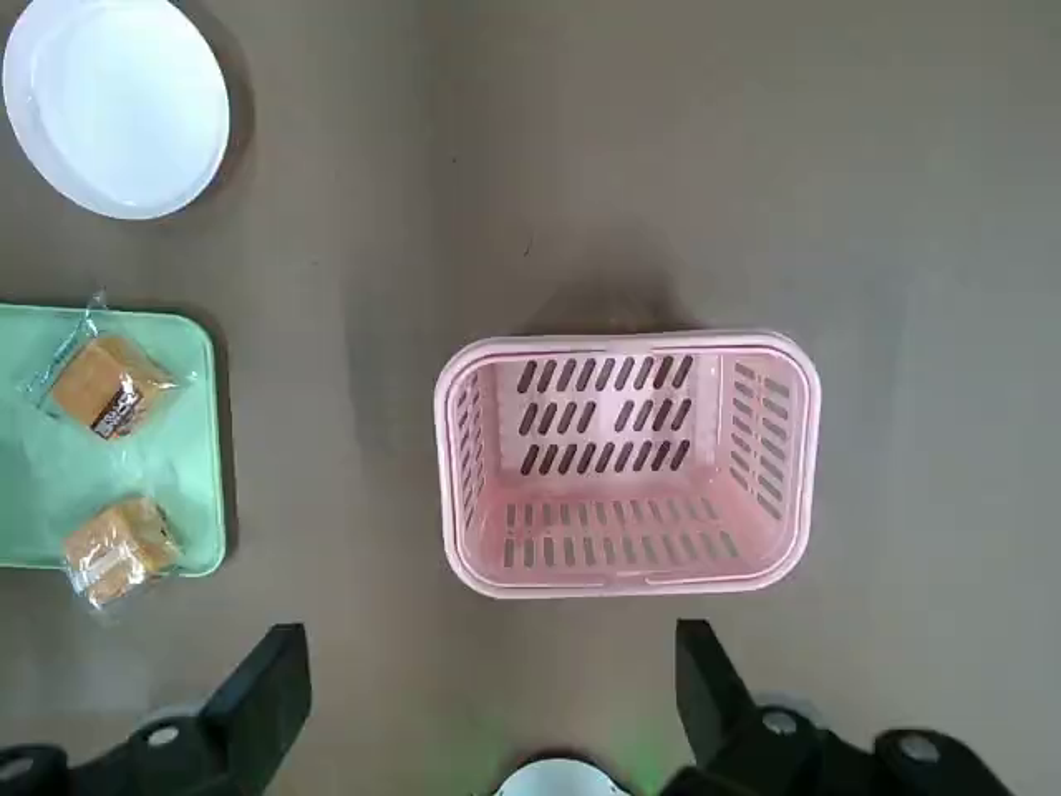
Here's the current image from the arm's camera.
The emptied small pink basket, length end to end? 272 mm
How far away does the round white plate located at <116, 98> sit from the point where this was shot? 541 mm
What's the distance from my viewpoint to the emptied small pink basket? 623 mm
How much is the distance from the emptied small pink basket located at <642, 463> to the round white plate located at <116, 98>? 565 mm
